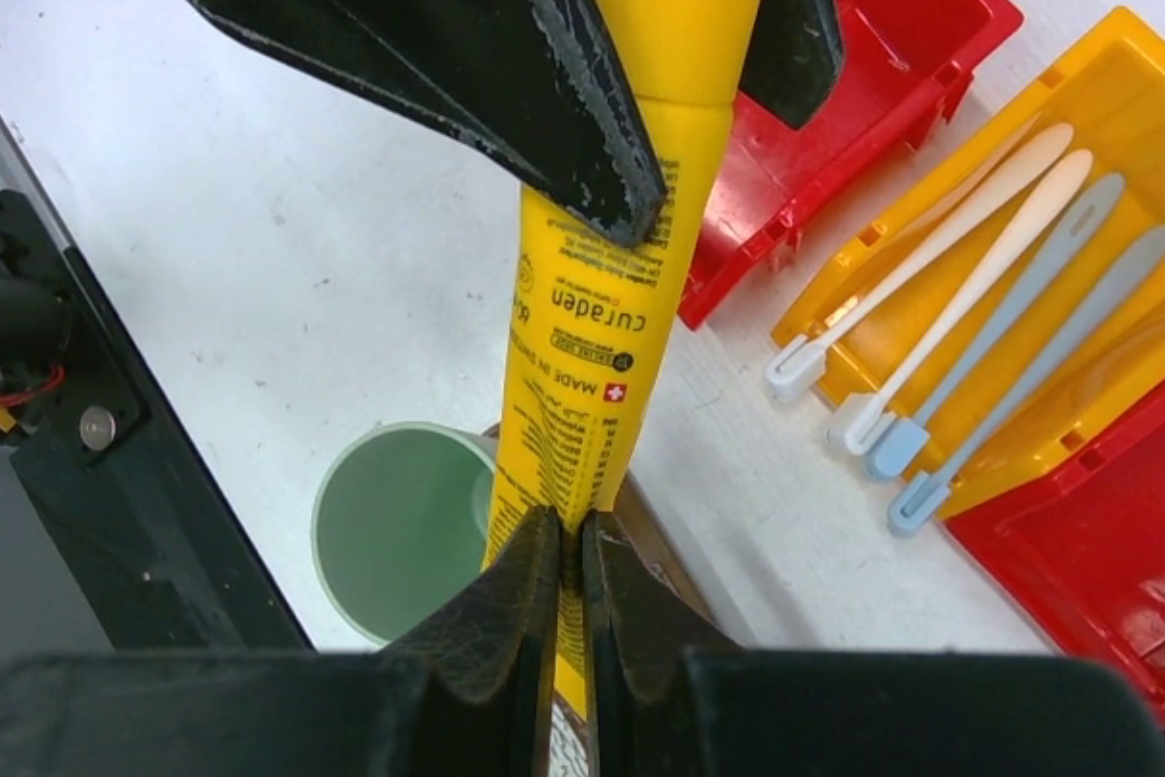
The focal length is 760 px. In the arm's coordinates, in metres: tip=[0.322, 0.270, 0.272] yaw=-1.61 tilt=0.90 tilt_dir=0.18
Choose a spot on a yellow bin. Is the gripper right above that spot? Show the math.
Yellow bin: pixel (1129, 95)
Going straight down, the gripper lands at: (705, 471)
Gap right in the picture: about 0.175 m
Gap up in the picture: about 0.158 m
Picture right, in the arm's axes = (cos(yaw), sin(yaw)) = (cos(-1.61), sin(-1.61)) = (-0.039, -0.999)
Picture up, in the arm's axes = (-sin(yaw), cos(yaw)) = (0.999, -0.039)
Move = gap right * picture right + gap up * picture up = 0.175 * (-0.039, -0.999) + 0.158 * (0.999, -0.039) = (0.151, -0.181) m
New position = tip + move = (0.322, 0.270) + (0.151, -0.181) = (0.473, 0.089) m
Length of the move = sqrt(0.151^2 + (-0.181)^2) = 0.236 m
Lined up (within 0.02 m)? 0.236 >= 0.02, so no
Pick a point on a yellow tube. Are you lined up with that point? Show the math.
Yellow tube: pixel (594, 310)
Going straight down, the gripper lands at: (705, 471)
Gap right in the picture: about 0.012 m (measured parallel to the ground, though from here the point appears left of the landing spot)
Gap up in the picture: about 0.037 m
Picture right, in the arm's axes = (cos(yaw), sin(yaw)) = (cos(-1.61), sin(-1.61)) = (-0.039, -0.999)
Picture up, in the arm's axes = (-sin(yaw), cos(yaw)) = (0.999, -0.039)
Move = gap right * picture right + gap up * picture up = 0.012 * (-0.039, -0.999) + 0.037 * (0.999, -0.039) = (0.036, -0.013) m
New position = tip + move = (0.322, 0.270) + (0.036, -0.013) = (0.358, 0.257) m
Length of the move = sqrt(0.036^2 + (-0.013)^2) = 0.038 m
Lined up (within 0.02 m)? 0.038 >= 0.02, so no
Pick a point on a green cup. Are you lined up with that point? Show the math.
Green cup: pixel (402, 504)
Going straight down, the gripper lands at: (705, 471)
Gap right in the picture: about -0.125 m
Gap up in the picture: about -0.013 m
Picture right, in the arm's axes = (cos(yaw), sin(yaw)) = (cos(-1.61), sin(-1.61)) = (-0.039, -0.999)
Picture up, in the arm's axes = (-sin(yaw), cos(yaw)) = (0.999, -0.039)
Move = gap right * picture right + gap up * picture up = -0.125 * (-0.039, -0.999) + (-0.013) * (0.999, -0.039) = (-0.008, 0.125) m
New position = tip + move = (0.322, 0.270) + (-0.008, 0.125) = (0.314, 0.395) m
Length of the move = sqrt((-0.008)^2 + 0.125^2) = 0.125 m
Lined up (within 0.02 m)? 0.125 >= 0.02, so no
